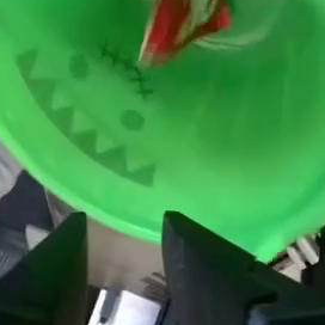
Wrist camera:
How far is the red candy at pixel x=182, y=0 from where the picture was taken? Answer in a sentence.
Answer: Relative to the camera, the red candy at pixel x=182, y=0 sits at a depth of 7.9 inches.
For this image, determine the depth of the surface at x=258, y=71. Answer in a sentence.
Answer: Relative to the camera, the surface at x=258, y=71 sits at a depth of 9.4 inches.
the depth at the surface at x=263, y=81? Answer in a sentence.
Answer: Looking through the camera, the surface at x=263, y=81 is about 9.2 inches away.
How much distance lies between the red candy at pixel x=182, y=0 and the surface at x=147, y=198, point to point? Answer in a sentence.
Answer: Measured in 3D, the distance from the red candy at pixel x=182, y=0 to the surface at x=147, y=198 is 4.2 inches.
